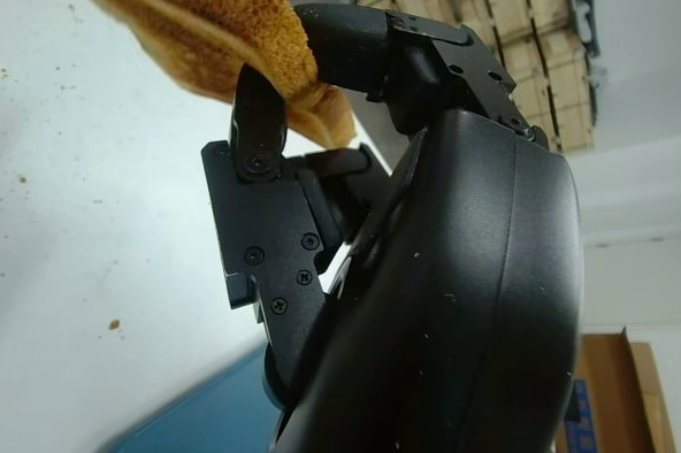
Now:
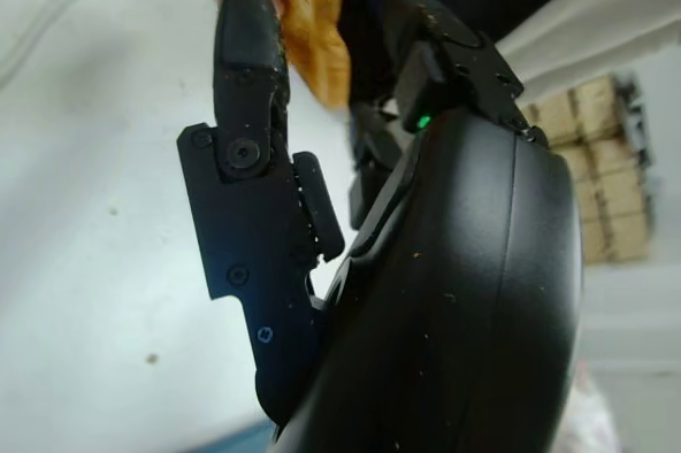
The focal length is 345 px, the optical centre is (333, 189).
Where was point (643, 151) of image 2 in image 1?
[590, 42]
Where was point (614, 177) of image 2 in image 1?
[563, 70]
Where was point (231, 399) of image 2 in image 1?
[209, 343]
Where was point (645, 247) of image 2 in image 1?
[590, 136]
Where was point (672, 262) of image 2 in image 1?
[612, 147]
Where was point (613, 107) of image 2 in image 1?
out of view
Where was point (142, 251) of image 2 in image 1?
[72, 218]
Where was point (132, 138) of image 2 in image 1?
[25, 89]
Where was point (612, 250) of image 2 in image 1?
[561, 139]
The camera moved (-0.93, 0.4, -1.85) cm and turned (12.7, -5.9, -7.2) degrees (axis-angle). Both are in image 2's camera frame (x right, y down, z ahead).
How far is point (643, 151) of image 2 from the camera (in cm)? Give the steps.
Match in image 1: (590, 42)
Lens distortion: small
Without the rotation = (590, 42) rotated by (-12.7, 5.9, 7.2) degrees = (645, 153)
Disparity in x = 645 − 643 = 2 px, too small to triangulate
Estimated depth ≈ 211.5 cm
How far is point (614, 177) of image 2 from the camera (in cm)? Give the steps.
Match in image 1: (563, 70)
Lens distortion: small
Without the rotation = (563, 70) rotated by (-12.7, 5.9, 7.2) degrees = (616, 177)
Disparity in x = 616 − 614 = 2 px, too small to triangulate
Estimated depth ≈ 222.8 cm
